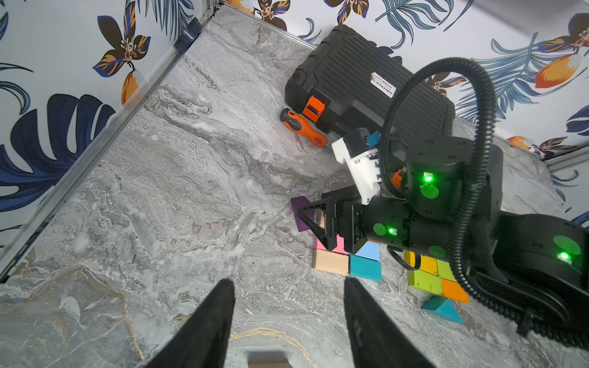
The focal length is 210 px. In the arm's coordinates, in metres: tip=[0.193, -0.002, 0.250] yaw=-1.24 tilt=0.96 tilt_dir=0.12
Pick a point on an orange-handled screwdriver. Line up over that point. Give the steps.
Orange-handled screwdriver: pixel (293, 120)
Where the gripper would land: (242, 286)
Gap right in the image: about 0.071 m
Gap up in the image: about 0.281 m
Image right, in the arm's axes = (cos(yaw), sin(yaw)) = (cos(-1.24), sin(-1.24)) = (0.325, -0.946)
Image up, in the arm's axes = (-sin(yaw), cos(yaw)) = (0.946, 0.325)
Move = gap right * image right + gap up * image up = 0.071 * (0.325, -0.946) + 0.281 * (0.946, 0.325) = (0.289, 0.024) m
New position = tip + move = (0.193, -0.002) + (0.289, 0.024) = (0.482, 0.022) m
Distance to move = sqrt(0.289^2 + 0.024^2) = 0.290 m
Lined up before the move (within 0.02 m)? 0.290 >= 0.02, so no
